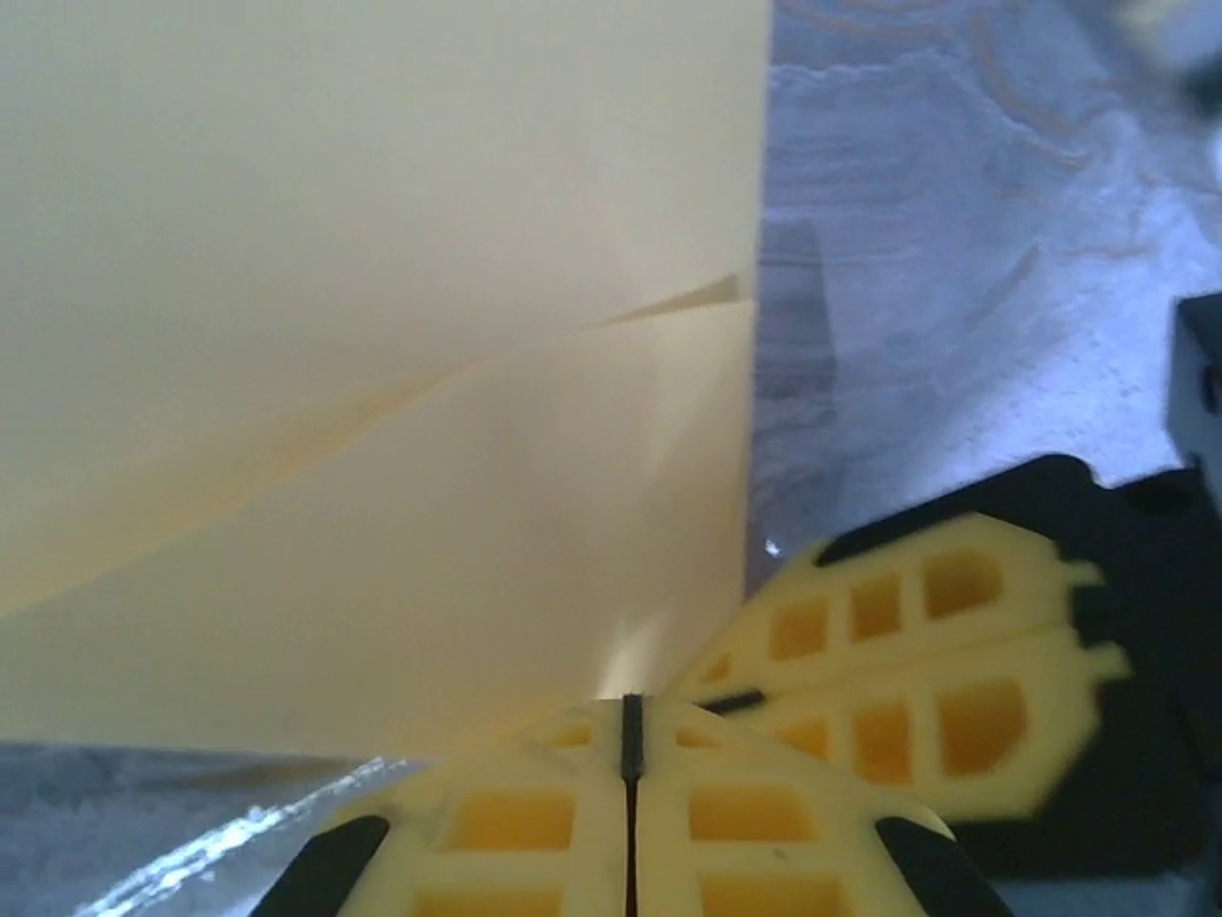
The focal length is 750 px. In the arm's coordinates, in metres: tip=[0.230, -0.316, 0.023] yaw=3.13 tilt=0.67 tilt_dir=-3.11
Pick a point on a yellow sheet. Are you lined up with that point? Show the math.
Yellow sheet: at (382, 383)
Spot straight below the gripper: (574, 688)
Offset right in the picture ~ -0.021 m
Offset up in the picture ~ 0.049 m
Picture right, in the arm's axes = (cos(yaw), sin(yaw)) = (cos(3.13), sin(3.13)) = (-1.000, 0.012)
Picture up, in the arm's axes = (-sin(yaw), cos(yaw)) = (-0.012, -1.000)
Move = offset right * picture right + offset up * picture up = -0.021 * (-1.000, 0.012) + 0.049 * (-0.012, -1.000) = (0.020, -0.049) m
Target = tip + move = (0.230, -0.316) + (0.020, -0.049) = (0.250, -0.365) m
Length of the move = sqrt(0.020**2 + (-0.049)**2) = 0.053 m
Lined up (within 0.02 m)? 0.053 >= 0.02, so no
